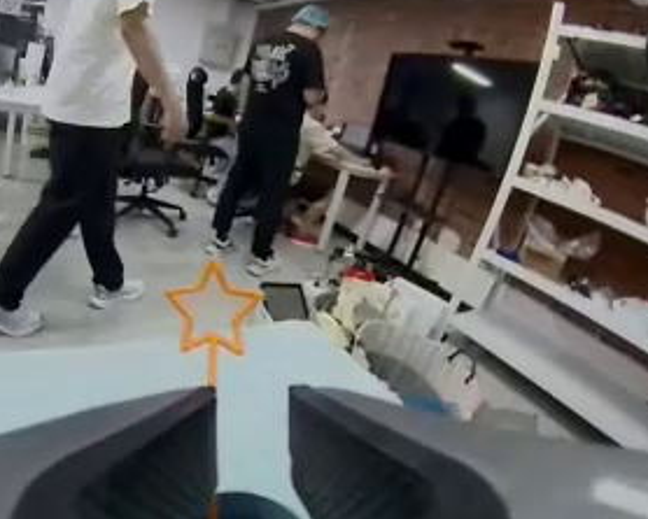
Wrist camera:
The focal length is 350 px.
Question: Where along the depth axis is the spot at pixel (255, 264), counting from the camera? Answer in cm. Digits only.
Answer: 214

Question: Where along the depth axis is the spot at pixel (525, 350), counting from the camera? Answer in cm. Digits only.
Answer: 189

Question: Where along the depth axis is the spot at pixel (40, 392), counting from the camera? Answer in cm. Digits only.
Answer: 26

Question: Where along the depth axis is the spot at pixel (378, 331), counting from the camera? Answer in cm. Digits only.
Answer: 122

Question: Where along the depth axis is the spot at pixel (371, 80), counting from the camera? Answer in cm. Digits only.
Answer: 320

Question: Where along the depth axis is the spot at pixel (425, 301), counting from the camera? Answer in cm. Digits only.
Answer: 215

